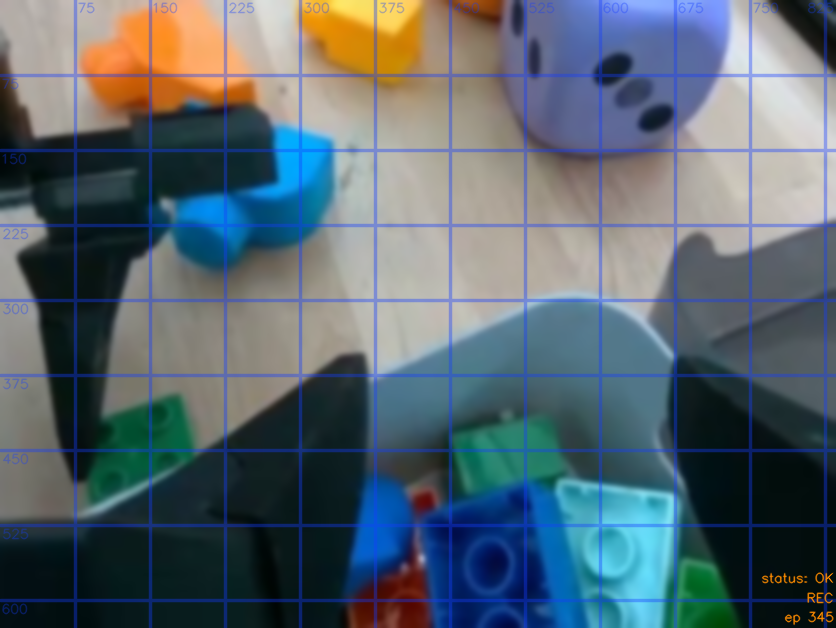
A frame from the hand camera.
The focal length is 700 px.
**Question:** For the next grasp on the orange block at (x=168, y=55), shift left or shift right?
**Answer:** Left, as far as I can tell.

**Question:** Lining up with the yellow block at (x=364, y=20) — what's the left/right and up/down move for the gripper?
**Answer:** You'd go 2.1 inches to the left and 1.9 inches up.

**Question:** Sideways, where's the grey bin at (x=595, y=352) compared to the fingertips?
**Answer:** Just about 1.1 inches to the right.

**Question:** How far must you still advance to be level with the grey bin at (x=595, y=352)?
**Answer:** About 3.2 inches along the axis.

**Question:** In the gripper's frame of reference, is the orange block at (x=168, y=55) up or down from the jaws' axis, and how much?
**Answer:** 1.4 inches up in the tool frame.

